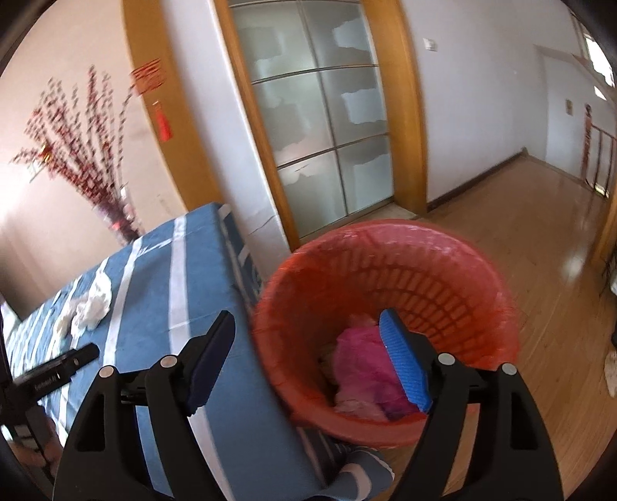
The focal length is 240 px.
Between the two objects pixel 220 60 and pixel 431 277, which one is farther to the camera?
pixel 220 60

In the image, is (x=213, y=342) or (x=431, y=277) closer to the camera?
(x=213, y=342)

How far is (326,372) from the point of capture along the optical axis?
334mm

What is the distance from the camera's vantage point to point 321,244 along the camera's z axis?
1.047 ft

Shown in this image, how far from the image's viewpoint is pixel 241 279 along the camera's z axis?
0.346 metres

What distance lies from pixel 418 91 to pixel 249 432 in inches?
61.15

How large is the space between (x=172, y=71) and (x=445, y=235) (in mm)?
965

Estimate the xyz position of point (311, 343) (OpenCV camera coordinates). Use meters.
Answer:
(0.005, 0.130, 0.317)

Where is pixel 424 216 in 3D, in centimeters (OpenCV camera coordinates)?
(83.2, -24.3, 154.8)

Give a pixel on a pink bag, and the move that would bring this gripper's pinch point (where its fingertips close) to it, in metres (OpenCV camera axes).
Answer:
(363, 366), offset (0.072, 0.117, 0.155)

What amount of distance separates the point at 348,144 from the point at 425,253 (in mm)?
1267

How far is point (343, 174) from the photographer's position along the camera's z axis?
147.0cm

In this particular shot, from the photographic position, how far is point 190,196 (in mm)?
848

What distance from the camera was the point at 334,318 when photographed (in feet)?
1.183

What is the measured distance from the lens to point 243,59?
666mm

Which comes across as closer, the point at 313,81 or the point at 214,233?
the point at 214,233

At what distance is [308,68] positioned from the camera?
103.1cm

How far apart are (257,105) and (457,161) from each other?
1530 millimetres

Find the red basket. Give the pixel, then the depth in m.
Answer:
[455,247], 0.261 m
